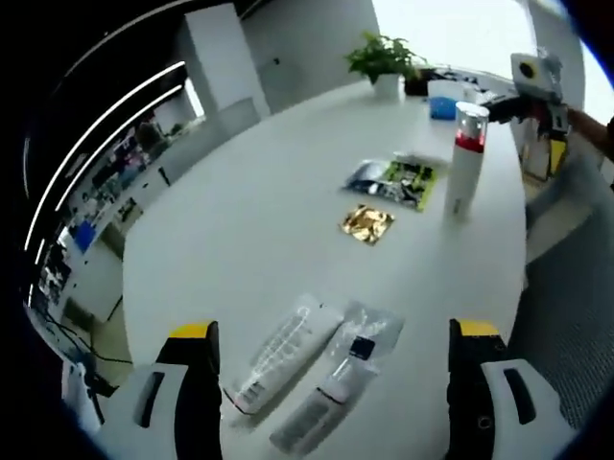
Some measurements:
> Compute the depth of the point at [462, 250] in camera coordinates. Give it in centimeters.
22.6cm
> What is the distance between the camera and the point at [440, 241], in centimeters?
24.3cm
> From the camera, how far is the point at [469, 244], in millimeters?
228mm
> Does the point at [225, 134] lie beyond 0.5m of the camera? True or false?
true
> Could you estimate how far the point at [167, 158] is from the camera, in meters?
0.790m
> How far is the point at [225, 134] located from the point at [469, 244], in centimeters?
118.0cm
